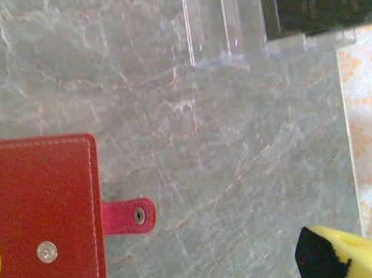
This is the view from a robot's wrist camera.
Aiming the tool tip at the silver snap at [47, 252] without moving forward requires 0.044 meters to the left and 0.036 meters down.
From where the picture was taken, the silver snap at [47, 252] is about 0.134 meters away.
